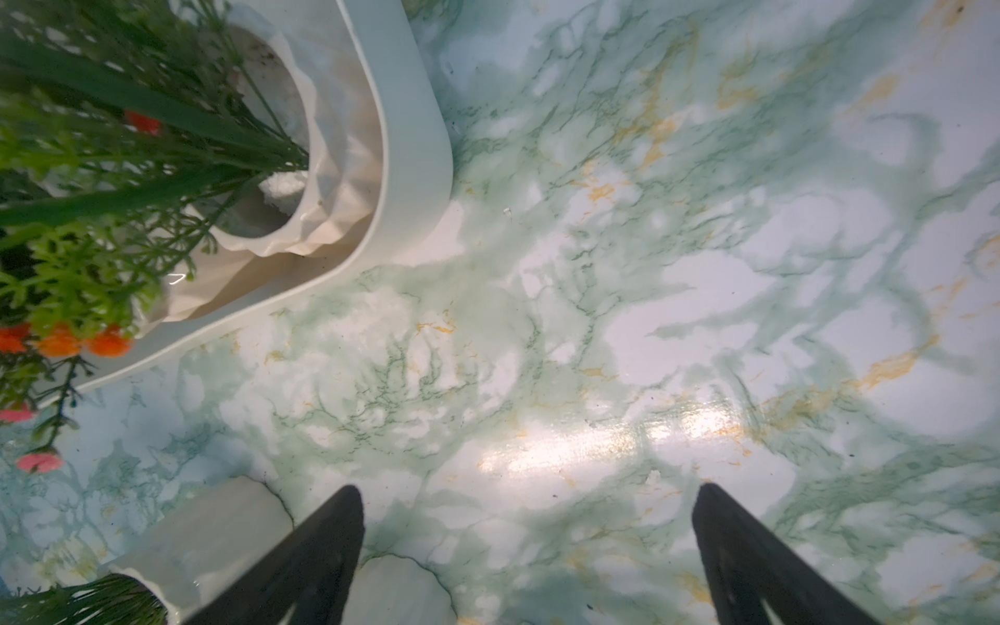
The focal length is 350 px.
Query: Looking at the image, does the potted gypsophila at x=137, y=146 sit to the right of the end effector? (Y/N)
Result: N.
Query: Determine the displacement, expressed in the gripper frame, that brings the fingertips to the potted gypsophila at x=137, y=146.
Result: Left 10.3 cm; up 8.2 cm; forward 3.9 cm.
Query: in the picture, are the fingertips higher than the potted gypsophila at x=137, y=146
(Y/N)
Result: N.
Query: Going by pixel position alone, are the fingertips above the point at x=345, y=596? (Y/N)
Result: Y.
